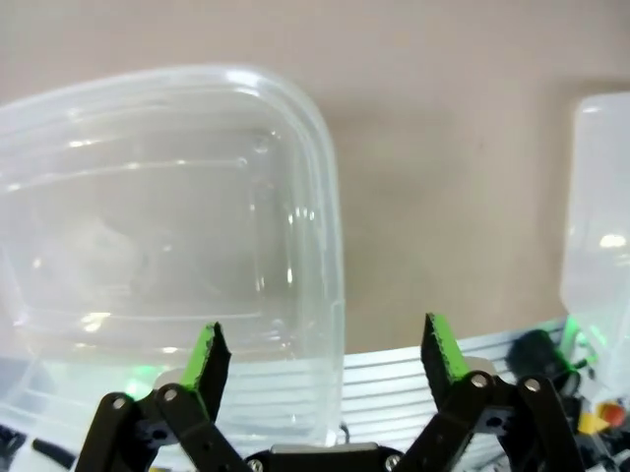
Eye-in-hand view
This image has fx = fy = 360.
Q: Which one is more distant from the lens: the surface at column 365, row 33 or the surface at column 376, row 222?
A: the surface at column 376, row 222
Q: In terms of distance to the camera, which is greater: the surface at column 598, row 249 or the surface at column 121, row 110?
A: the surface at column 598, row 249
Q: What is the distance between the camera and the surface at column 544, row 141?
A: approx. 20.2 cm
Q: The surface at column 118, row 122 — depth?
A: approx. 19.5 cm
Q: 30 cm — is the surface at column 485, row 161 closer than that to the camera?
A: yes
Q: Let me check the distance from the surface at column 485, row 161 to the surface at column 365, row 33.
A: approx. 10.9 cm
